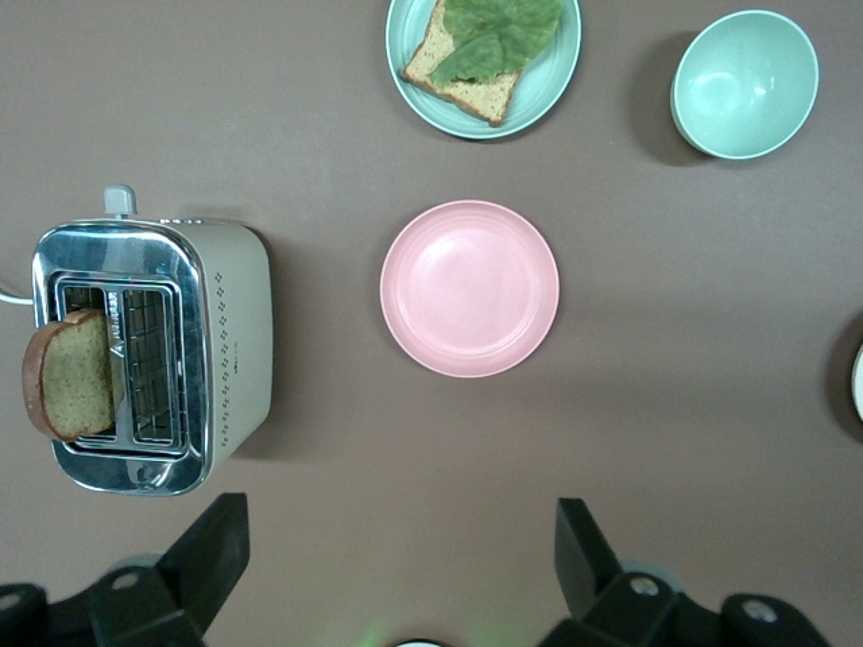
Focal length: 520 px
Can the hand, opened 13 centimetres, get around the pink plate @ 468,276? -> no
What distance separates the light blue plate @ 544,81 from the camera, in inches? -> It's 21.6 inches away.
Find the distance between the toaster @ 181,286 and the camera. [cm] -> Its depth is about 43.5 centimetres.
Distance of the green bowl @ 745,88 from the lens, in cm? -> 53.8 centimetres, roughly.
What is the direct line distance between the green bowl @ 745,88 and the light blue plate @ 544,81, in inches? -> I get 8.2 inches.
